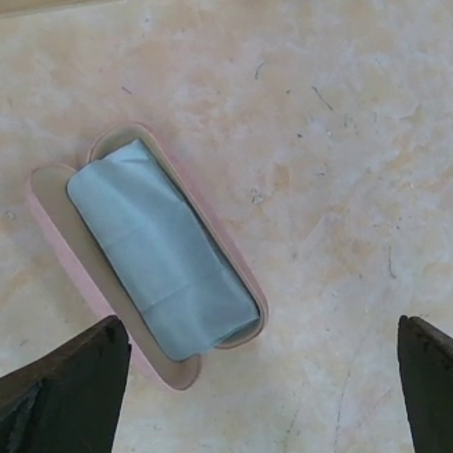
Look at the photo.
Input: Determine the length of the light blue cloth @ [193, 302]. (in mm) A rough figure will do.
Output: About 138 mm.
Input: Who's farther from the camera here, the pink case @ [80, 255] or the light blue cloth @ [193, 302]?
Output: The light blue cloth is further away.
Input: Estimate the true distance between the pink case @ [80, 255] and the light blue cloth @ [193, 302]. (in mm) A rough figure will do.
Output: approx 82 mm
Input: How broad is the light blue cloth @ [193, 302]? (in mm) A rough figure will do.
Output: That'd be about 64 mm.
